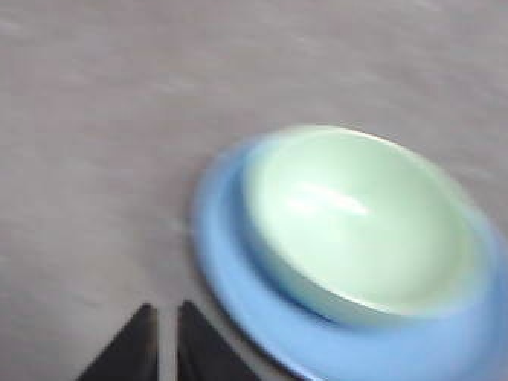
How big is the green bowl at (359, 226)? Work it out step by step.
Real size ≈ 14.2 cm
Opposite edges: (247, 225), (469, 225)
Size in the image = 469 − 247 = 222 px
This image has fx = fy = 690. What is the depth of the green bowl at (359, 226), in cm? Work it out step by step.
Depth = focal length × real size / size in the image = 690 × 14.2 / 222 = 44.1 cm
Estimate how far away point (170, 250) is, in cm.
43.7
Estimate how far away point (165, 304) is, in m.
0.410
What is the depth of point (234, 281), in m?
0.423
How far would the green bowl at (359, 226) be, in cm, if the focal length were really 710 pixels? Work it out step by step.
Depth = focal length × real size / size in the image = 710 × 14.2 / 222 = 45.4 cm
